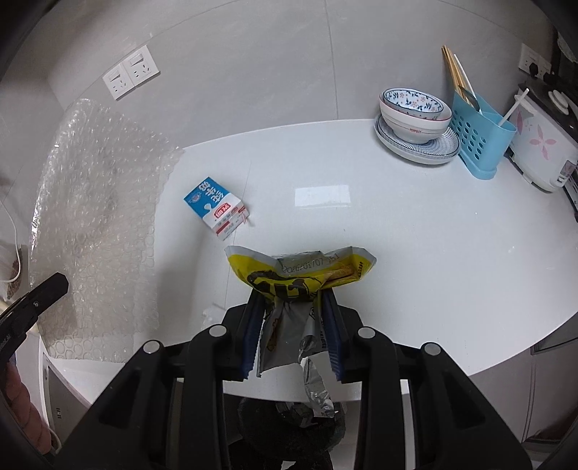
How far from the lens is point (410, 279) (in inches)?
10.60

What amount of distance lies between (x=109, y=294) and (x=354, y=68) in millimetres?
542

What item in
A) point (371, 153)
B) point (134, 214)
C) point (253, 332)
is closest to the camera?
point (253, 332)

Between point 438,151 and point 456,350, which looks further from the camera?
point 438,151

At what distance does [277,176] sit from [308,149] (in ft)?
0.316

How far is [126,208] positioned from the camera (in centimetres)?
16.2

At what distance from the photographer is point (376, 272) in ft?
0.932

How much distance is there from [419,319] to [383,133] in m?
0.330

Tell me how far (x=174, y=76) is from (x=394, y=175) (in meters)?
0.518

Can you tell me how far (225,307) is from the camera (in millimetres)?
293

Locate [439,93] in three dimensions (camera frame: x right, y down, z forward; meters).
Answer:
(0.344, -0.339, 0.364)

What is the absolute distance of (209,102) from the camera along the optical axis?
0.428 metres

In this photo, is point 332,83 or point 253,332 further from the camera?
point 332,83

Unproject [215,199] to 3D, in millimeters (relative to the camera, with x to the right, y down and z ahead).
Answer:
(-130, -60, 349)

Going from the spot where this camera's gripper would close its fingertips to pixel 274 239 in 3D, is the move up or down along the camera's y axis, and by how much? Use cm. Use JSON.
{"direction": "up", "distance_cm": 3.2}

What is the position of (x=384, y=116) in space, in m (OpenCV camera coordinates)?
(0.174, -0.230, 0.361)

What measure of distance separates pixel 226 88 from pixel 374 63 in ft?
1.069

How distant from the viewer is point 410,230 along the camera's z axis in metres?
0.306

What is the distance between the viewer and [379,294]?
0.878ft

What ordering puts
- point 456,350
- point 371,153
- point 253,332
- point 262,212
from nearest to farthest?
point 253,332 < point 456,350 < point 262,212 < point 371,153

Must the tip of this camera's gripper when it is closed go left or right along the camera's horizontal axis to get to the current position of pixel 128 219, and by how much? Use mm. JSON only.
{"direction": "left", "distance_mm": 155}

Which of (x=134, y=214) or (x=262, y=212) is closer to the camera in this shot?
(x=134, y=214)

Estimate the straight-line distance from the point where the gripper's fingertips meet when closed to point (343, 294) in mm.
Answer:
165

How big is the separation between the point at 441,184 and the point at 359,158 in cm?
16.7

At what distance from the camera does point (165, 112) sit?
1.424 feet

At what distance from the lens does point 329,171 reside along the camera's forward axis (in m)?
0.393

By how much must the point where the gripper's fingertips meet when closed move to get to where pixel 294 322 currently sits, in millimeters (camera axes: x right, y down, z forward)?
(-1, 8, -18)
